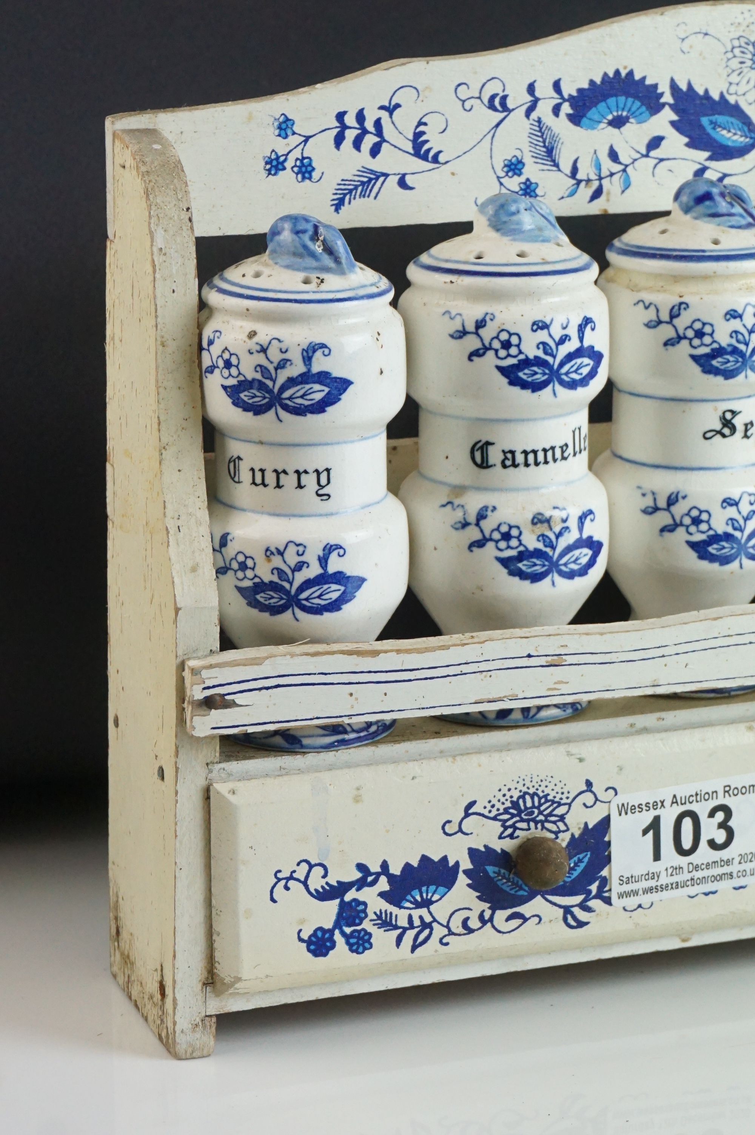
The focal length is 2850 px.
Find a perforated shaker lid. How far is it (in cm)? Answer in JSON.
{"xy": [298, 270], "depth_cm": 60.6}
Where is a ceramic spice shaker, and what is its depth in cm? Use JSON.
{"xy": [503, 425], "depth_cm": 62.5}
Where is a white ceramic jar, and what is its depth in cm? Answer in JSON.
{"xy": [302, 445], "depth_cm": 60.7}
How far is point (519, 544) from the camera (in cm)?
62.6
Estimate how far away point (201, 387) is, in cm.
61.5
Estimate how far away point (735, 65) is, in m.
0.694
